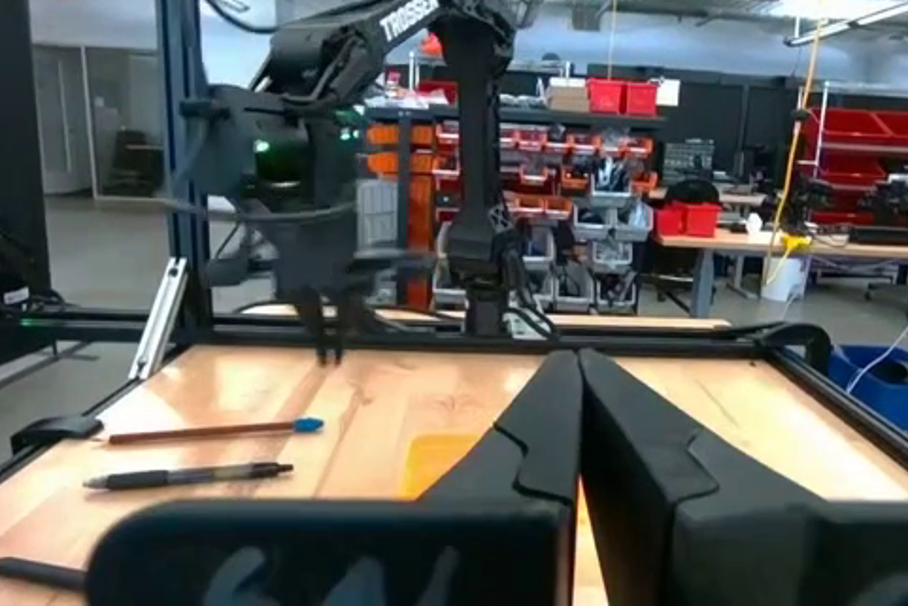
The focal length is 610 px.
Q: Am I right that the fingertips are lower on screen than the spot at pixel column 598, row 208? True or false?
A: True.
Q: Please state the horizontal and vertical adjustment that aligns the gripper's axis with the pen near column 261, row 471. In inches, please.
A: Correction is 8.1 inches to the left and 10.0 inches down.
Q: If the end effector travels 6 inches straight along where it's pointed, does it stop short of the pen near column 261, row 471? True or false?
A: true
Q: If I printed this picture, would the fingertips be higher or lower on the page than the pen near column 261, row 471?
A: The fingertips are higher in the picture.
